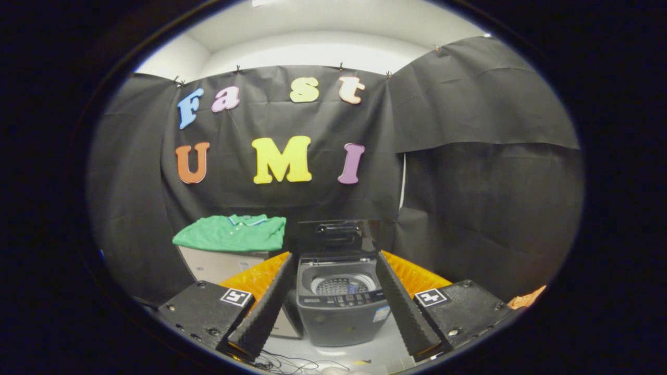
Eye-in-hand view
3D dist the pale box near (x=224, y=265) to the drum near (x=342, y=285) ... 58.0 cm
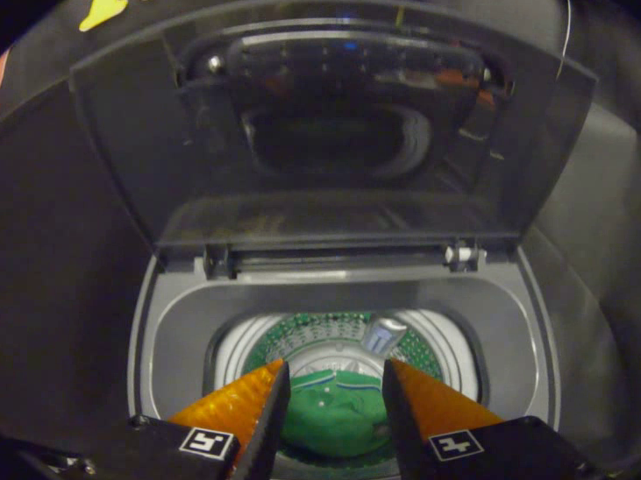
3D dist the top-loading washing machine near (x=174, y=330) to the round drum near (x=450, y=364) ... 25.7 cm
